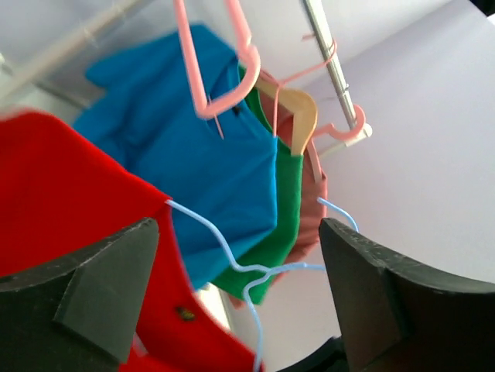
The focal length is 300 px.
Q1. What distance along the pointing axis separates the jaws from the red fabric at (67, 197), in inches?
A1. ~2.6 in

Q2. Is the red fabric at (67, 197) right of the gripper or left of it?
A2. left

